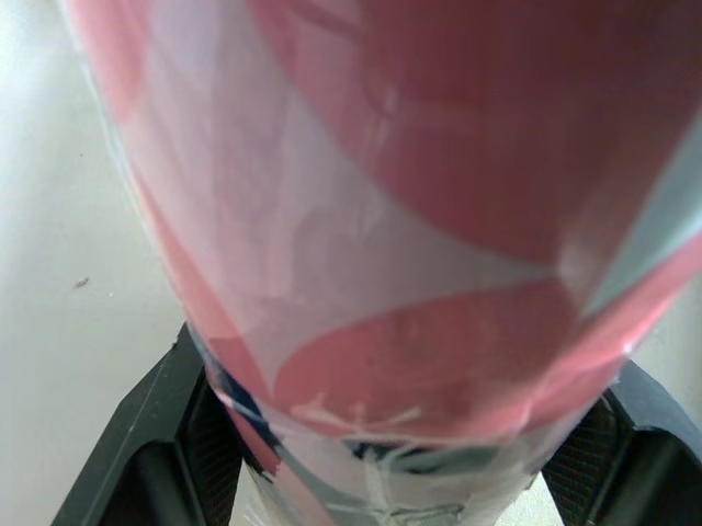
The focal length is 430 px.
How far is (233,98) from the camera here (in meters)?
0.047

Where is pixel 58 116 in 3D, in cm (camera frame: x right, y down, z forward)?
(-10.2, -5.1, 14.7)

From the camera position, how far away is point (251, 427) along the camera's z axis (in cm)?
6.3

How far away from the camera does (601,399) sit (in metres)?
0.063

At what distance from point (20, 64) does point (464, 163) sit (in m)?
0.180

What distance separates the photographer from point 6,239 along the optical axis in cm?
13.6

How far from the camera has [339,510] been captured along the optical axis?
6.3 centimetres

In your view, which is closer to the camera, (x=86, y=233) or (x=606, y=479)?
(x=606, y=479)

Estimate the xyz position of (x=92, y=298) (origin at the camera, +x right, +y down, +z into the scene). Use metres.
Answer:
(-0.079, 0.011, 0.129)

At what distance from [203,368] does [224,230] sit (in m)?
0.026

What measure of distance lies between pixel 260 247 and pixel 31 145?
14.1 centimetres

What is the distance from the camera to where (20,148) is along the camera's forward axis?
5.71 inches

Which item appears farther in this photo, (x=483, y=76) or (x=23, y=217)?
(x=23, y=217)

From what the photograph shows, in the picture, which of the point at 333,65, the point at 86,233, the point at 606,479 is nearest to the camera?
the point at 333,65

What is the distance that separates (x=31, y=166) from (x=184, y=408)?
0.128 meters

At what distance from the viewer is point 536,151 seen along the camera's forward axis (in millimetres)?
46

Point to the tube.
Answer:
(373, 220)

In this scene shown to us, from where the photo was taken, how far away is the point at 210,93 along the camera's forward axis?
0.157ft
